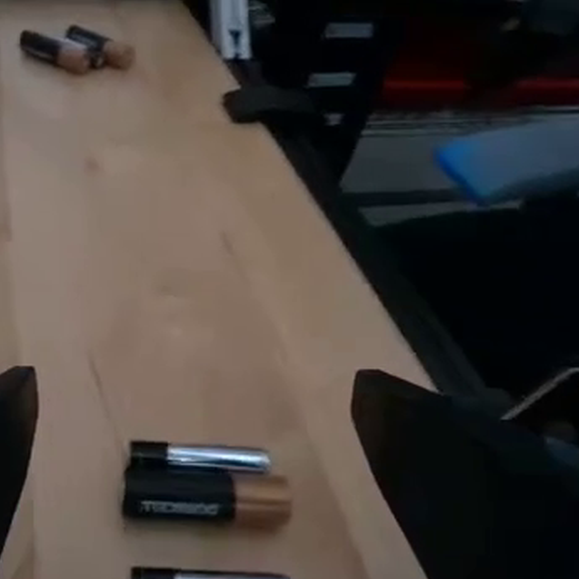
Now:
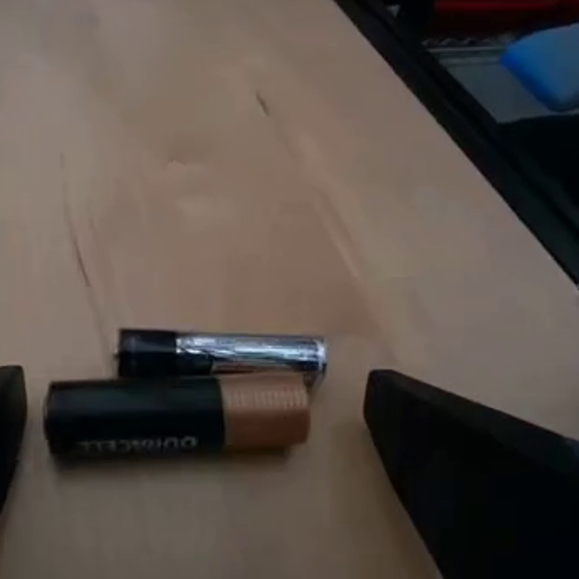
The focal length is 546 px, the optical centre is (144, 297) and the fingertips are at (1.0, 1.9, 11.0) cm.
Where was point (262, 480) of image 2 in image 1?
[260, 545]
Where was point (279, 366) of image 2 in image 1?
[242, 468]
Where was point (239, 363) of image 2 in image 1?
[215, 466]
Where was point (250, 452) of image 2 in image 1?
[251, 526]
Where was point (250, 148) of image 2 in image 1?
[219, 284]
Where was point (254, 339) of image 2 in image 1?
[222, 450]
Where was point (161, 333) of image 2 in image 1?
[159, 444]
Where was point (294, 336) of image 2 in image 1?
[249, 448]
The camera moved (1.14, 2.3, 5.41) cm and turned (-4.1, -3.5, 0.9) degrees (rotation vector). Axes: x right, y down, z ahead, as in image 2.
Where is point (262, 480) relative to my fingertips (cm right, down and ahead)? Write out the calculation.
In image 1: (260, 545)
Lens distortion: too large to triangulate
Estimated depth: about 10.1 cm
Right of the camera = (x - centre x) * depth / focal length = (262 - 144) * 10.1 / 546 = 2.2 cm
Down from the camera = (y - centre y) * depth / focal length = (480 - 297) * 10.1 / 546 = 3.4 cm
From the fingertips = (right, down, depth) - fingertips = (2.2, 3.4, 10.1) - (1.0, 1.9, 11.0) = (1.2, 1.5, -0.9) cm
Is that point where the fingertips would close? maybe
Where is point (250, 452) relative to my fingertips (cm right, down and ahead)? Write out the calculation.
In image 1: (251, 526)
Lens distortion: too large to triangulate
Estimated depth: about 10.4 cm
Right of the camera = (x - centre x) * depth / focal length = (250 - 144) * 10.4 / 546 = 2.0 cm
Down from the camera = (y - centre y) * depth / focal length = (452 - 297) * 10.4 / 546 = 3.0 cm
From the fingertips = (right, down, depth) - fingertips = (2.0, 3.0, 10.4) - (1.0, 1.9, 11.0) = (1.0, 1.1, -0.6) cm
Is that point where the fingertips would close? yes
